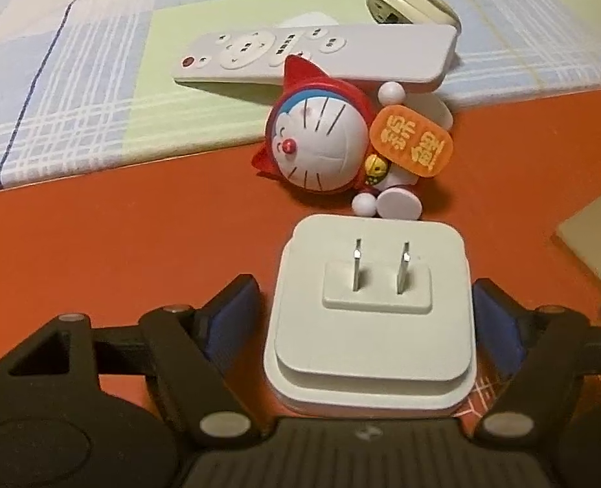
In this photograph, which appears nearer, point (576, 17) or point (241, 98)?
point (241, 98)

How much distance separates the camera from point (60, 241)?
19.4 cm

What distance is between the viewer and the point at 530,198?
191 mm

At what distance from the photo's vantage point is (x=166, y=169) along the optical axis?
213mm

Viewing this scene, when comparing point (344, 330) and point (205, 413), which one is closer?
point (205, 413)

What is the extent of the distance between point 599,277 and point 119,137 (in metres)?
0.22

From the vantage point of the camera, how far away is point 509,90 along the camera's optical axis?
0.23m

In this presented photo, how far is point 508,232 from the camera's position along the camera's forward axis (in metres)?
0.18

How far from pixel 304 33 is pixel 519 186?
0.12m

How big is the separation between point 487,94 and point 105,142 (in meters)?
0.20

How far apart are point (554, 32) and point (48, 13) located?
14.48 inches

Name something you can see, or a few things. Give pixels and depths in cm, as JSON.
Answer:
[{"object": "red mat", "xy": [57, 252], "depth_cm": 19.1}, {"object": "white plug adapter", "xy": [369, 329], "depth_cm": 12.6}, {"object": "checked cloth", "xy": [57, 51], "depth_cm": 27.3}, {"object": "cream round plug", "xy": [407, 2], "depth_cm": 21.3}, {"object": "Doraemon figurine", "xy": [339, 148], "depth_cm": 17.1}, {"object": "white remote", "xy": [316, 54], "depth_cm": 19.5}]

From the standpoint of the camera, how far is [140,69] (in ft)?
0.84

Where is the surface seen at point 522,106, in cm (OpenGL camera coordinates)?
(11.4, 6.9, -22.3)

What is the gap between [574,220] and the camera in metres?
0.18

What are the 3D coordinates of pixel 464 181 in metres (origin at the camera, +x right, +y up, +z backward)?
(0.070, 0.026, -0.199)

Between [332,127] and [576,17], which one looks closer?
[332,127]

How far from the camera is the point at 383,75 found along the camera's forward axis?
0.574 ft
